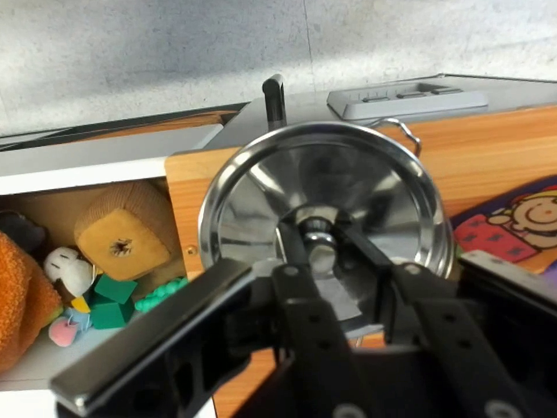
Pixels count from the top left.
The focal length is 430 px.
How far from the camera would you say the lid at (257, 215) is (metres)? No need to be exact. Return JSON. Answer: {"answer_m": 0.18}
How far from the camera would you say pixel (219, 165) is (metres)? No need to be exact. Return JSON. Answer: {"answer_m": 0.26}
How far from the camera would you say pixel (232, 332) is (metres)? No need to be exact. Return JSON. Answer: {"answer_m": 0.11}
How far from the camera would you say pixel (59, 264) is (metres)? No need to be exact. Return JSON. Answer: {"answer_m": 0.35}
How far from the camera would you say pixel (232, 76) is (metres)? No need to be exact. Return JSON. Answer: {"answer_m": 0.84}
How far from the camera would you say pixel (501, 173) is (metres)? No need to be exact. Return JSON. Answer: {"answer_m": 0.26}
